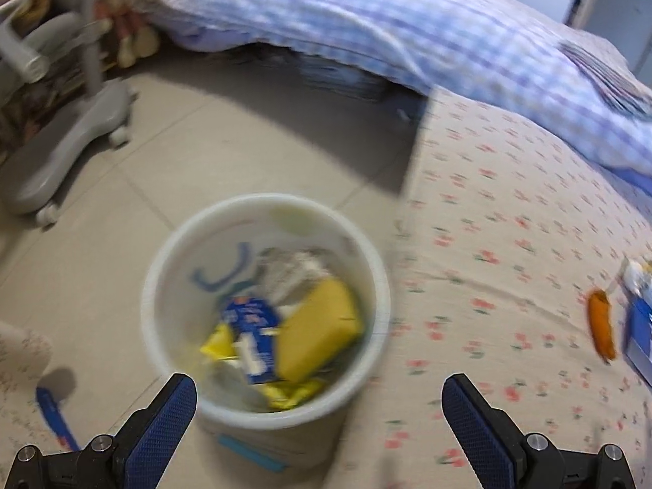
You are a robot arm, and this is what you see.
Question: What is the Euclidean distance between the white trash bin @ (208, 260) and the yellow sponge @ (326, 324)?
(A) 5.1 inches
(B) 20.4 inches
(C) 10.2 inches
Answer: (A) 5.1 inches

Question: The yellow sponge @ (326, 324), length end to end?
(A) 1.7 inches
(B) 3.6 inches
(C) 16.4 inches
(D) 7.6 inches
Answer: (B) 3.6 inches

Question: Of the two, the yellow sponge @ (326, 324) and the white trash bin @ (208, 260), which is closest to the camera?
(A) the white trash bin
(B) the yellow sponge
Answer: (B) the yellow sponge

